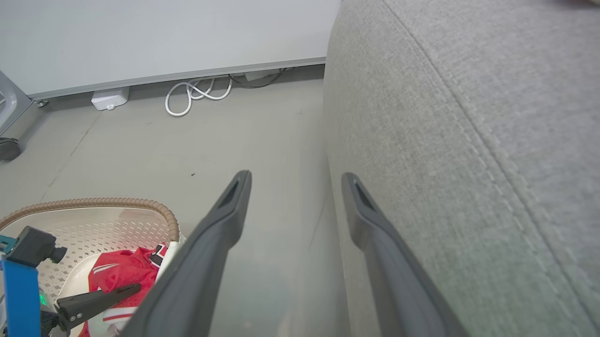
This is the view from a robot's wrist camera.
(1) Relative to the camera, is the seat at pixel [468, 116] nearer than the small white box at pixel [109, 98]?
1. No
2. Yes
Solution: 2.
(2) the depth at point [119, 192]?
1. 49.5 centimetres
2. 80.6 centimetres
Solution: 1.
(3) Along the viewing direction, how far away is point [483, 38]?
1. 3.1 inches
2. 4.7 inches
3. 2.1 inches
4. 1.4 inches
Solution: 2.
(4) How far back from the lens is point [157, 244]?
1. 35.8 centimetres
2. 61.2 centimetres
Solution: 1.
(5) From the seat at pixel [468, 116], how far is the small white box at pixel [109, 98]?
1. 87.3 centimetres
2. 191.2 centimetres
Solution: 1.
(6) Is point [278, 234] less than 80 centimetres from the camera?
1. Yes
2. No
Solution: 1.
